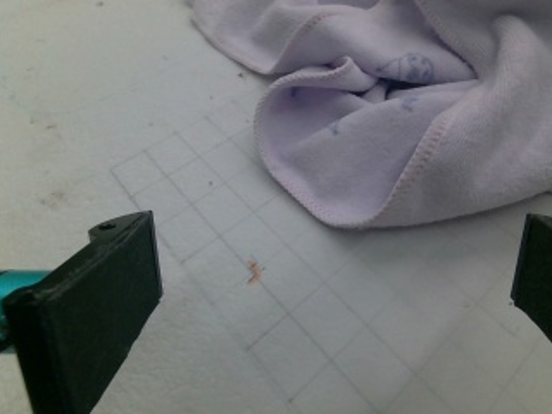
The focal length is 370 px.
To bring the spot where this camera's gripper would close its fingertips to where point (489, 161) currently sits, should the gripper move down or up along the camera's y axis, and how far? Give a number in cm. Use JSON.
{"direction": "up", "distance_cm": 2.6}

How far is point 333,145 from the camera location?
0.181 metres

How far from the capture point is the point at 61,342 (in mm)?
60

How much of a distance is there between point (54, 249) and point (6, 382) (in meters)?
0.055

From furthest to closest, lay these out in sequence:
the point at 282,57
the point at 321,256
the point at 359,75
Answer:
the point at 282,57
the point at 359,75
the point at 321,256

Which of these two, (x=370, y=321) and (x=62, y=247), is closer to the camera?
(x=370, y=321)

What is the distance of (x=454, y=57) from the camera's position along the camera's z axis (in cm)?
19.5

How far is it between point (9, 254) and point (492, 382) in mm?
201

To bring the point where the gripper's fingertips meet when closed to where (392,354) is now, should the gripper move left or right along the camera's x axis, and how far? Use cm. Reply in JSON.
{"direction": "right", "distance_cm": 2.5}

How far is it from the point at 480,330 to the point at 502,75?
0.108 m

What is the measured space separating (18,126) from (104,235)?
182 millimetres

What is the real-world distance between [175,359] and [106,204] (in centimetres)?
8.5

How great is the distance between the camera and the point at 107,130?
21.4cm

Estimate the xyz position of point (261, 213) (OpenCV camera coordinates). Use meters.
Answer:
(-0.006, 0.003, 0.175)

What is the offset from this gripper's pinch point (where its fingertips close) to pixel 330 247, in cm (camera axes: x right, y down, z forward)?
(0.7, 1.1, 5.1)

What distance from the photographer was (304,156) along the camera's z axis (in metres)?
0.188

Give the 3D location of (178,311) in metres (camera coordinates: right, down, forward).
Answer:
(-0.038, 0.041, 0.149)

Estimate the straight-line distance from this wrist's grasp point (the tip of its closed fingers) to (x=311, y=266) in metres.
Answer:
0.050

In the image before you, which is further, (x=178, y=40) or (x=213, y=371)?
(x=178, y=40)

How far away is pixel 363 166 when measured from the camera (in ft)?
0.580

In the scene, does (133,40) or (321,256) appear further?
(133,40)

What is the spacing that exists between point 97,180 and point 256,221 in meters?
0.086

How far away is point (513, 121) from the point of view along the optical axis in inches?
6.01

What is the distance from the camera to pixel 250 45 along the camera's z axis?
25.8 cm

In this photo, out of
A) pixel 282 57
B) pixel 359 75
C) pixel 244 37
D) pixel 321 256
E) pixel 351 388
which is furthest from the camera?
pixel 244 37

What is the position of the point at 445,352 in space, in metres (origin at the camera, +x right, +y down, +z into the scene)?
(0.062, 0.053, 0.132)

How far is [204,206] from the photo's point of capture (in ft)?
0.589
